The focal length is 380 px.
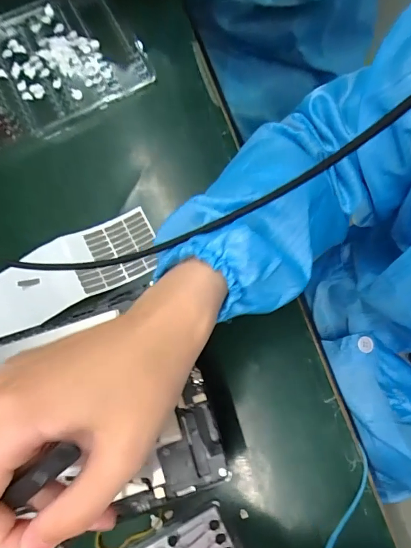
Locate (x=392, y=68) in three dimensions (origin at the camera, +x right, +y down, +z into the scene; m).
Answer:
(0.127, -0.136, 0.252)

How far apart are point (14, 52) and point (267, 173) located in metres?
0.389

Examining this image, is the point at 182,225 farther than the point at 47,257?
No

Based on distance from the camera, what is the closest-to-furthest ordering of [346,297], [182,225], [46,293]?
1. [182,225]
2. [46,293]
3. [346,297]

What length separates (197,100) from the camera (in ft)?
1.479

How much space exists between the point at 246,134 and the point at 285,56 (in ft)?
0.436

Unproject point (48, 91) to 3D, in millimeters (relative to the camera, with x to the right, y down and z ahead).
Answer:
(-167, -199, 490)

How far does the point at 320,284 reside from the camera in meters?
0.485

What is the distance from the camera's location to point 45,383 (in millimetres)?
171

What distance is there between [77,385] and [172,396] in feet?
0.142

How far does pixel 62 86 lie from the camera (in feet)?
1.602

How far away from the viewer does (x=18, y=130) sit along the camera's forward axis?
48.2 centimetres

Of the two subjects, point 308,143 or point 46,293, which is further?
point 46,293

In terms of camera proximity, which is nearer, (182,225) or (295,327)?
(182,225)

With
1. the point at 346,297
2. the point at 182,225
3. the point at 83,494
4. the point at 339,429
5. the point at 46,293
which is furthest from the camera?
the point at 346,297

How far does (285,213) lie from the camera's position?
26.9cm

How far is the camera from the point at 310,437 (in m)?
0.319

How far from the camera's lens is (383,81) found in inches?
10.11

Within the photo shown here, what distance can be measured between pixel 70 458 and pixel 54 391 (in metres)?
0.030

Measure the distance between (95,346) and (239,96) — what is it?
64.4cm

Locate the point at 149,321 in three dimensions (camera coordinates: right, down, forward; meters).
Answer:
(-0.027, 0.026, 0.203)

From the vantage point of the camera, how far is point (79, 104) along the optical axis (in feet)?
1.569

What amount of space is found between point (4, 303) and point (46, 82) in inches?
10.25
